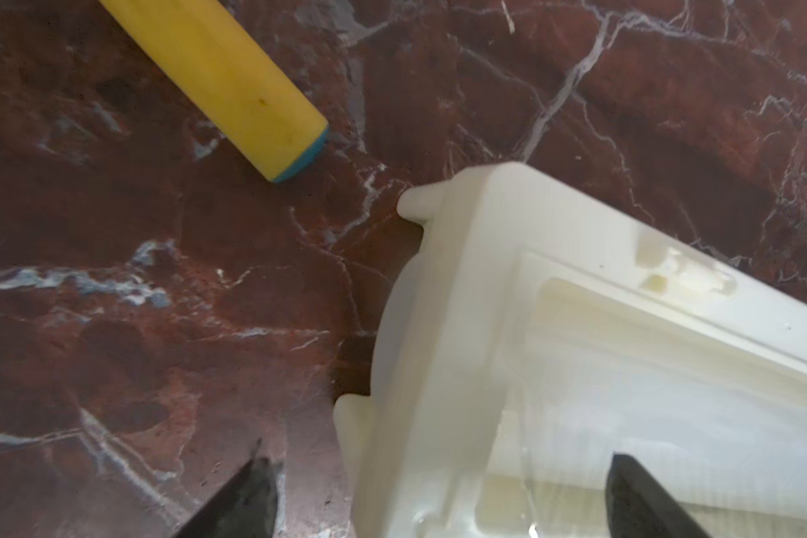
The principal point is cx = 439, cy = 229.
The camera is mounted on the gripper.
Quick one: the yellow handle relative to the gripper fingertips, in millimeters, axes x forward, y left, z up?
[16, 70, 103]
